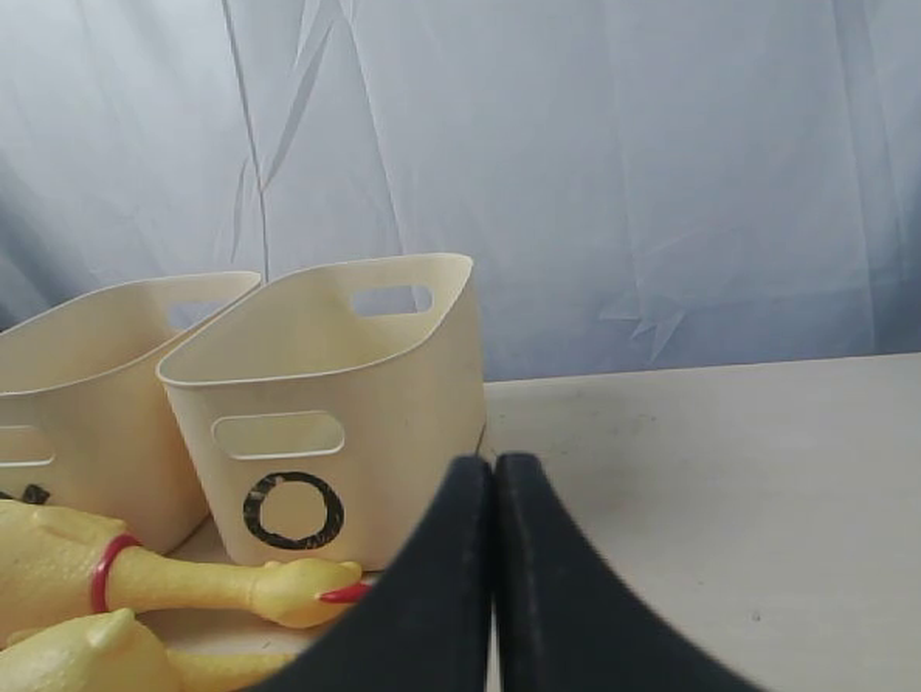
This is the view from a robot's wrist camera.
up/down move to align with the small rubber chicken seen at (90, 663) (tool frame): Down 20 centimetres.
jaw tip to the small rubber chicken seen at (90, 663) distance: 32 centimetres.
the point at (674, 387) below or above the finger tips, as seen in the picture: Above.
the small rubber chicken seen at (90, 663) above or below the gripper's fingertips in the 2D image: Below.
